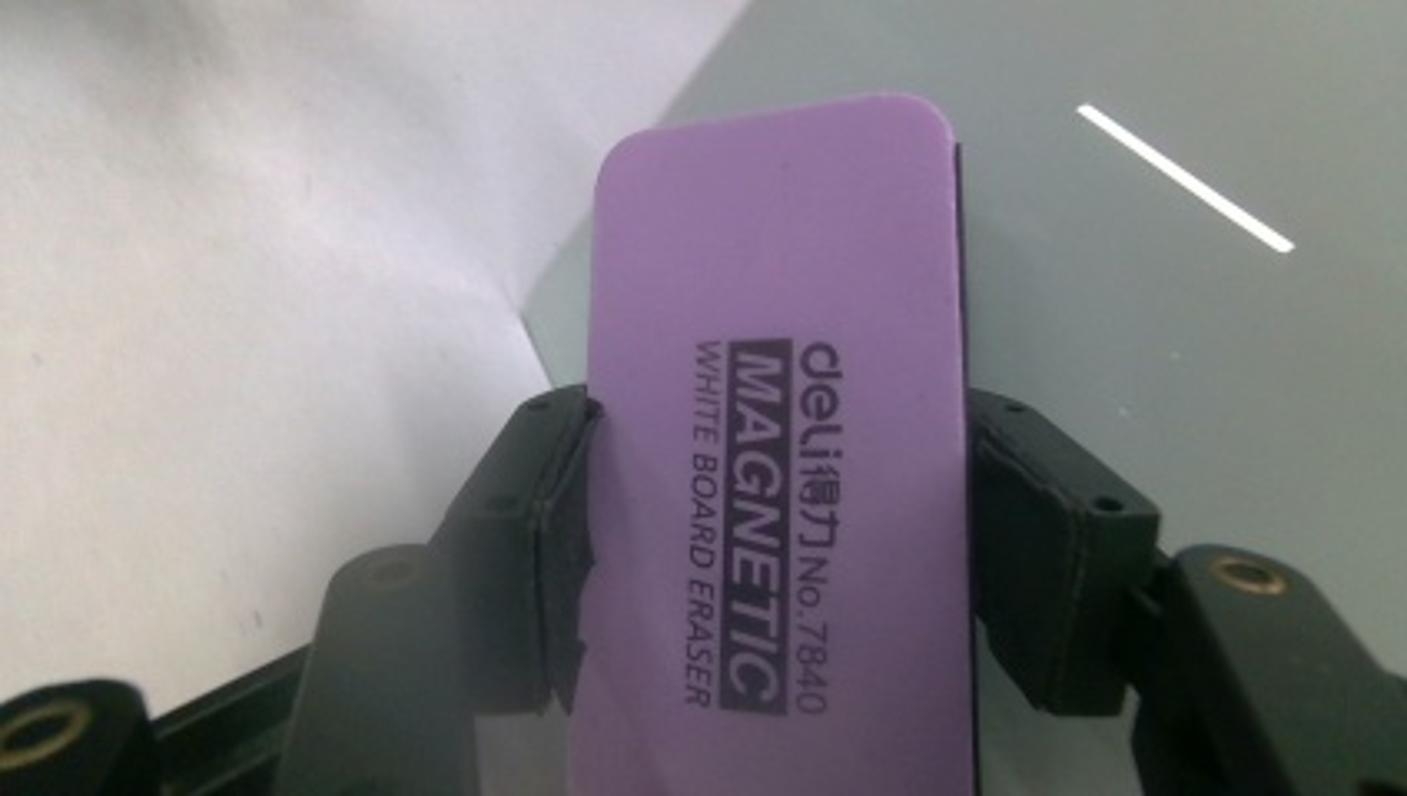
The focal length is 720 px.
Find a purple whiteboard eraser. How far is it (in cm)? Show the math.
Location: (774, 684)
Edge pixels: (595, 446), (963, 446)
Size in pixels = 963 - 595 = 368 px
Physical size ≈ 4.2 cm
Distance = focal length · physical size / size in pixels = 720 · 4.2 / 368 = 8.2 cm
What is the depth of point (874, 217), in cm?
8.1
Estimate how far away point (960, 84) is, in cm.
11.5
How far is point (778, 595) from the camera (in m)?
0.077
